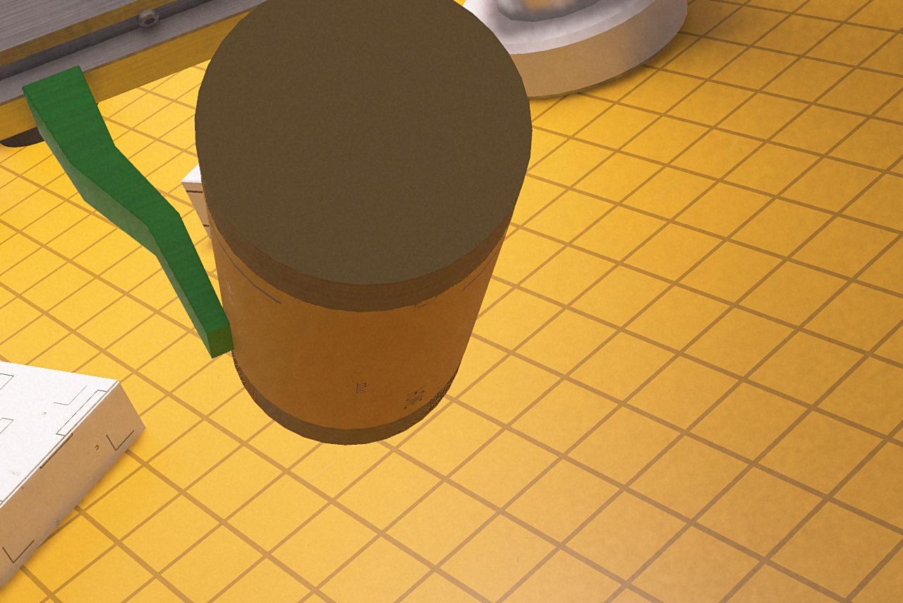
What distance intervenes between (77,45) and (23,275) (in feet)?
1.86

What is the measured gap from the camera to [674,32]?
0.85m

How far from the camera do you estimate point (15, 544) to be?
669mm

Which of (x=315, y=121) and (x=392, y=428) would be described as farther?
(x=392, y=428)

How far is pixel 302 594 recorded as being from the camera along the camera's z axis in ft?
1.97

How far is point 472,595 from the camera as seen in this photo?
0.57 metres

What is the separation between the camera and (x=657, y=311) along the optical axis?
0.67 metres

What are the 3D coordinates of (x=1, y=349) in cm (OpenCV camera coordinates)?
(-23.9, 2.6, 82.8)

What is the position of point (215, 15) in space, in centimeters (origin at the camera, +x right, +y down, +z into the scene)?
(-5.4, -6.5, 35.3)

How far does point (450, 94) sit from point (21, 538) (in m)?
0.47

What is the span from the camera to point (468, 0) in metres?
0.90

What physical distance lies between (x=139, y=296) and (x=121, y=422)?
0.421ft

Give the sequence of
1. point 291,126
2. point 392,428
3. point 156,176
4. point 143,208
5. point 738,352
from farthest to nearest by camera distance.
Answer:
1. point 156,176
2. point 738,352
3. point 392,428
4. point 143,208
5. point 291,126

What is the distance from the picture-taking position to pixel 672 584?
0.54 meters

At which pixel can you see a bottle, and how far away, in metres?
(358,203), 0.259 metres

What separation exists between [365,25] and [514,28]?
597mm

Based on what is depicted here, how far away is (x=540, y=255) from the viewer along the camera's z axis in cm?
73.3

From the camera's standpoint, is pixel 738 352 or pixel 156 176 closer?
pixel 738 352
